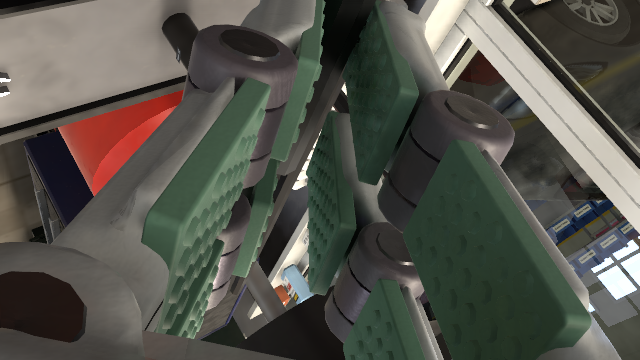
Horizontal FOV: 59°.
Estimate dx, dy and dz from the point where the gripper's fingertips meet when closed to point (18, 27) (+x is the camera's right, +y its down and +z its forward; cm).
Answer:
(-22.4, -10.0, 29.8)

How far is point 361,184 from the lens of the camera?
0.397ft

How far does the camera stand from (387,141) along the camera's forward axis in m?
0.098

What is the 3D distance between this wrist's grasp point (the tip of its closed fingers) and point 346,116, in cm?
1.7

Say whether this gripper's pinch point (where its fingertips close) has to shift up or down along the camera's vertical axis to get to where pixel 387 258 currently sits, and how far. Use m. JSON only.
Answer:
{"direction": "down", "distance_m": 0.028}

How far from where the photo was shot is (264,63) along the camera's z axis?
0.081 meters

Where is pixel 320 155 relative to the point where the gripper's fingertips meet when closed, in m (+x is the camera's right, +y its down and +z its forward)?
(0.001, 0.007, 0.014)

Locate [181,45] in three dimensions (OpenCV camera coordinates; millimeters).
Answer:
(-121, -118, 499)

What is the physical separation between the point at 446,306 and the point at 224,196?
33mm

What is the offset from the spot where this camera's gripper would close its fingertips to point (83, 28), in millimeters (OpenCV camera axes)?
(-191, -109, 334)

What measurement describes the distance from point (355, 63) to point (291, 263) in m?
2.138

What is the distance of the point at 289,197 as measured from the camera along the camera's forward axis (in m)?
2.149

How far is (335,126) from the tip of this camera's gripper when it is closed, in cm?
1.2

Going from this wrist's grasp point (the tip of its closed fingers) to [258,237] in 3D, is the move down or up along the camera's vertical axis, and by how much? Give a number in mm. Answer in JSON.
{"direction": "down", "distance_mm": 25}

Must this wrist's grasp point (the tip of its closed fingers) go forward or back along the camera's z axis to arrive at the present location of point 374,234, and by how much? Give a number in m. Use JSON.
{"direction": "back", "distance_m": 0.020}

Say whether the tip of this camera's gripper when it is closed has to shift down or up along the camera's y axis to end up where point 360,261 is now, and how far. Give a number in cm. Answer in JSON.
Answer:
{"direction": "down", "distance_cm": 2.9}

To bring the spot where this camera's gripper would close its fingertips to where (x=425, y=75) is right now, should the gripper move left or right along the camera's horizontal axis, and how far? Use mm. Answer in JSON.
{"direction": "right", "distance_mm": 20}

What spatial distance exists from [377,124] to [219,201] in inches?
1.55

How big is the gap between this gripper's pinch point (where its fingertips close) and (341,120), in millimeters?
14

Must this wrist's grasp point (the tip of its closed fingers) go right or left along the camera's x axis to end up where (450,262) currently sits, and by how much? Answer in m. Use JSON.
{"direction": "right", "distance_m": 0.019}
